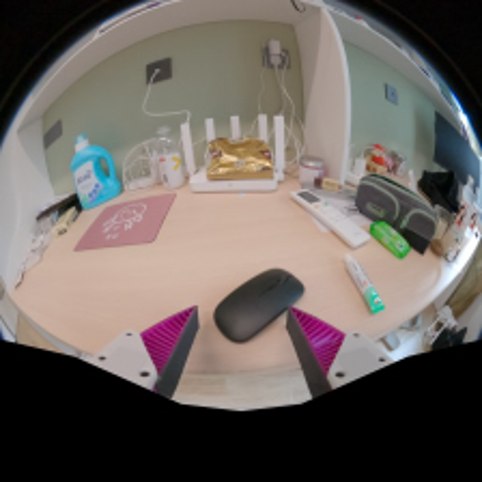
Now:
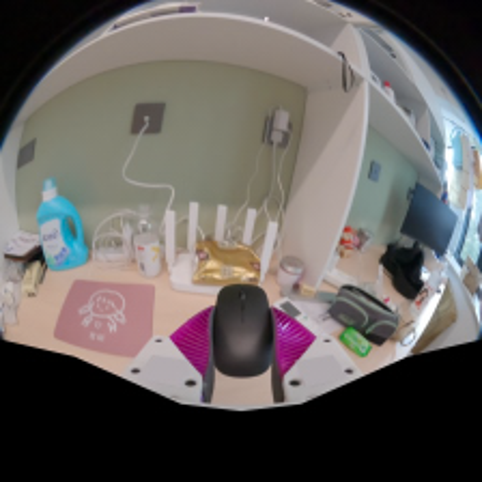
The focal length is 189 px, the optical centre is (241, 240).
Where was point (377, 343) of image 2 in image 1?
[418, 250]
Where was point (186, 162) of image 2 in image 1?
[198, 92]
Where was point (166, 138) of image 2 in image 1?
[178, 79]
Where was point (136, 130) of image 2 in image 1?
[149, 79]
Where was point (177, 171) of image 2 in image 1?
[192, 100]
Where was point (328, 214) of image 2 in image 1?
[334, 107]
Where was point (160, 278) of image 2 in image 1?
[183, 188]
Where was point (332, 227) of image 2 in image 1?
[341, 116]
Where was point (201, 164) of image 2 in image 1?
[212, 91]
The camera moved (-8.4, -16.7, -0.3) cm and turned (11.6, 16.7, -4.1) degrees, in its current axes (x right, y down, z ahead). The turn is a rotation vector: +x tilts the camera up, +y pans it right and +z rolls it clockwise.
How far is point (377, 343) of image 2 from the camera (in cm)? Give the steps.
Match in image 1: (418, 250)
Lens distortion: too large to triangulate
Depth by eye ≈ 32.3 cm
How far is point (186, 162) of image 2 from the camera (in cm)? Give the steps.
Match in image 1: (198, 92)
Lens distortion: too large to triangulate
Depth by eye ≈ 47.5 cm
